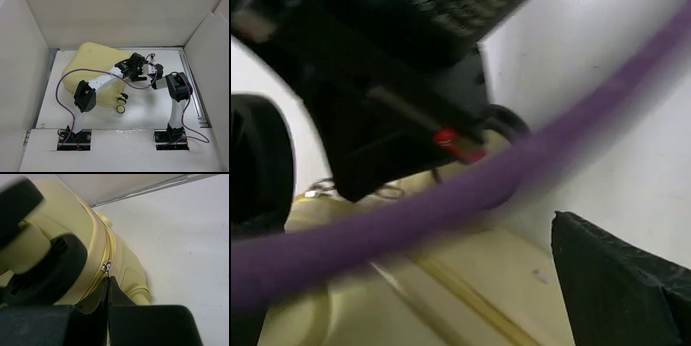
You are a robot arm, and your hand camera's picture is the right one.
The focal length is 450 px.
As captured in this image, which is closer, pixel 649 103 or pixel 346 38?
pixel 346 38

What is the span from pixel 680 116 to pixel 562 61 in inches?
2.82

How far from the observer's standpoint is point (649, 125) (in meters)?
0.257

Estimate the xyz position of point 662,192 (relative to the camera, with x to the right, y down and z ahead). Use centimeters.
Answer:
(11.3, 1.1, 26.1)

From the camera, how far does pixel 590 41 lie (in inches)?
10.36

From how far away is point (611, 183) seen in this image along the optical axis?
27.3 cm

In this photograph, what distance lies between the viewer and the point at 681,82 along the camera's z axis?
245 mm

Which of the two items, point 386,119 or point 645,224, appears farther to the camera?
point 645,224

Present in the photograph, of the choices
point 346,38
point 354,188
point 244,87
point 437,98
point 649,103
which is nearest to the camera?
point 346,38

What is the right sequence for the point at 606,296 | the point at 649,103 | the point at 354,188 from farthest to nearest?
the point at 649,103 → the point at 354,188 → the point at 606,296

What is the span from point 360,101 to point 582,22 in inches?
6.55

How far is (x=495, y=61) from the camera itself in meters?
0.293

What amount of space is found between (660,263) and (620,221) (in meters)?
0.185

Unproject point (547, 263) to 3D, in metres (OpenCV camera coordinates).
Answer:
(0.057, 0.059, 0.303)

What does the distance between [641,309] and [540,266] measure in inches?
8.73

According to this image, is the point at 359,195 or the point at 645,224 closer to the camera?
the point at 359,195

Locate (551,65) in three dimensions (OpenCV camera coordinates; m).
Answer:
(0.055, -0.065, 0.276)

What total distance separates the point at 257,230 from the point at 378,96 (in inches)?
2.21

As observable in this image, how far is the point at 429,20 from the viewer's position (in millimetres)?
136

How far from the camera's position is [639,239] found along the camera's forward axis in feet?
0.891

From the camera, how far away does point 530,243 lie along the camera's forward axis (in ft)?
1.005

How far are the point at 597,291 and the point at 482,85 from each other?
0.090 m

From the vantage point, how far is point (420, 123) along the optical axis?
6.16 inches
